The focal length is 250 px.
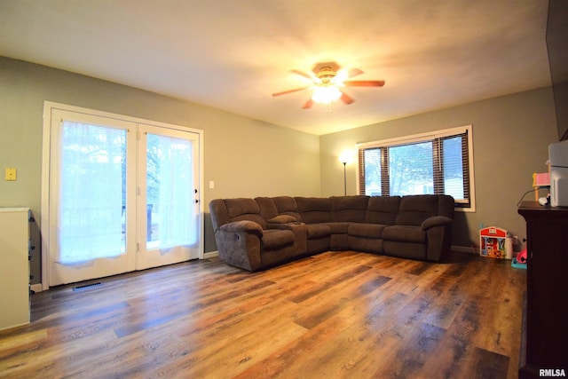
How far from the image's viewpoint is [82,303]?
2.31 metres

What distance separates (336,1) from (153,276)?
136 inches

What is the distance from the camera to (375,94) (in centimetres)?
359

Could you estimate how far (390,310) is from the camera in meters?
2.07

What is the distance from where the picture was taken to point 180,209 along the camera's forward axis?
3.69 m

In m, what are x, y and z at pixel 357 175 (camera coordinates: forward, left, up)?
(5.41, -1.61, 0.31)

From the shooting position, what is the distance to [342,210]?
498 cm

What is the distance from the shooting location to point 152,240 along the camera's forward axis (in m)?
3.43

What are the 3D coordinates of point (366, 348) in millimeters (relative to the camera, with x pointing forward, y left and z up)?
(1564, -524, -1014)

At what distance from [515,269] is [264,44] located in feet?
13.0

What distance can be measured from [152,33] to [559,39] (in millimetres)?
3086

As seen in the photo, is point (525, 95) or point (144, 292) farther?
point (525, 95)

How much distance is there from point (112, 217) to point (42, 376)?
6.68ft

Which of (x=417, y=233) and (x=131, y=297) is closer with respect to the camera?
(x=131, y=297)

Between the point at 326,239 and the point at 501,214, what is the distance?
2.69 meters

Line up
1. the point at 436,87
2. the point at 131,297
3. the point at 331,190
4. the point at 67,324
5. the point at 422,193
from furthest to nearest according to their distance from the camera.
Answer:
the point at 331,190
the point at 422,193
the point at 436,87
the point at 131,297
the point at 67,324

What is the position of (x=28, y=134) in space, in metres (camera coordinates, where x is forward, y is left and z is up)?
(2.60, 2.71, 0.58)

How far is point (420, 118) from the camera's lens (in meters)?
4.54

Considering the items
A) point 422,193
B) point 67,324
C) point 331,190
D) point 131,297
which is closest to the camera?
point 67,324

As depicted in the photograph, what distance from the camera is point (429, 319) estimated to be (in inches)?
74.7

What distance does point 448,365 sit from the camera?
4.58 feet

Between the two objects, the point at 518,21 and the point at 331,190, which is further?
the point at 331,190

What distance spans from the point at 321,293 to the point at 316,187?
379cm
